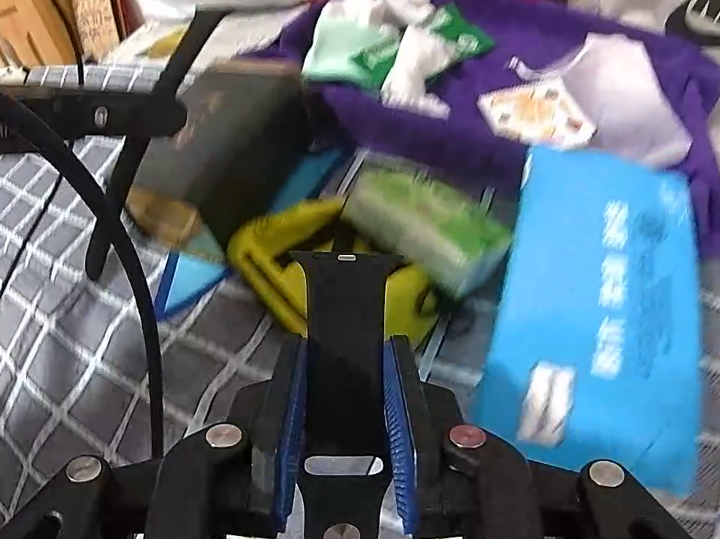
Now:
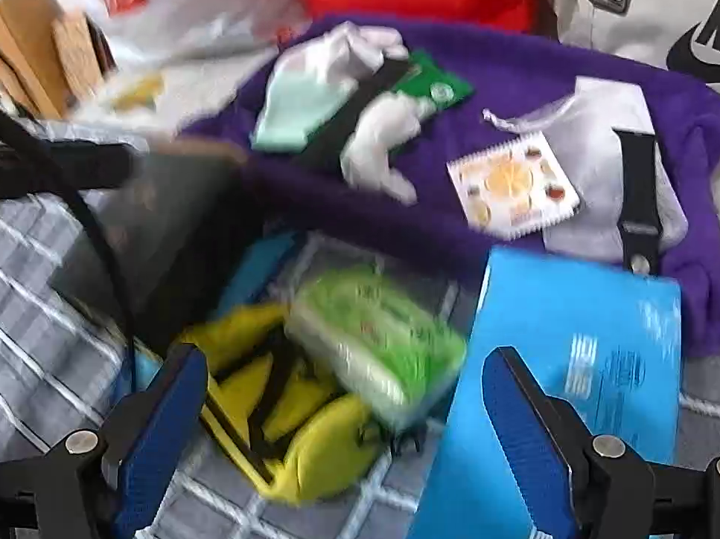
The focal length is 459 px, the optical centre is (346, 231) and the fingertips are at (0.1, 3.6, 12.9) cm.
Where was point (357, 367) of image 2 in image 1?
[419, 237]
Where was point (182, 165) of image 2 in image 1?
[243, 80]
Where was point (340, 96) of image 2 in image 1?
[380, 36]
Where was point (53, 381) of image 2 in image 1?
[94, 285]
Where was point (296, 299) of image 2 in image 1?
[352, 192]
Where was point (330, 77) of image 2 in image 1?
[371, 20]
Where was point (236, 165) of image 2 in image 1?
[296, 81]
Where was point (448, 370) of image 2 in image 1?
[499, 247]
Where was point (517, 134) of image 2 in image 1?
[538, 79]
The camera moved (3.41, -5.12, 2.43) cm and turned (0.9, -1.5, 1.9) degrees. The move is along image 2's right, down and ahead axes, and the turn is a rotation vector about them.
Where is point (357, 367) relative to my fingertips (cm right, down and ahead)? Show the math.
In image 1: (419, 237)
Lens distortion: small
With the camera's turn undone = (419, 237) rotated by (-0.9, 1.5, -1.9) degrees = (432, 242)
Disparity in y = 242 − 367 = -125 px
Pixels from centre = 242 − 231 = 11 px
Depth = (focal length × move down − pixels from centre × move ahead) / disparity = (459 × (-5.12) − 11 × 2.43) / (-125) = (-2350.08 − 26.73) / (-125) = -2376.81 / (-125) = 19.0 cm
Right of the camera ≈ 0.5 cm
Down from the camera ≈ 5.8 cm
Offset = (right, down, depth) − fingertips = (0.5, 5.8, 19.0) − (0.1, 3.6, 12.9) = (0.4, 2.2, 6.1) cm
Is that point where the fingertips would close? no
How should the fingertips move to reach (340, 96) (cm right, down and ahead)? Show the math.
In image 1: (380, 36)
Lens distortion: too large to triangulate
Depth by eye ≈ 31.2 cm
Right of the camera ≈ -0.4 cm
Down from the camera ≈ -9.5 cm
Offset = (right, down, depth) − fingertips = (-0.4, -9.5, 31.2) − (0.1, 3.6, 12.9) = (-0.5, -13.1, 18.3) cm
Is that point where the fingertips would close? no
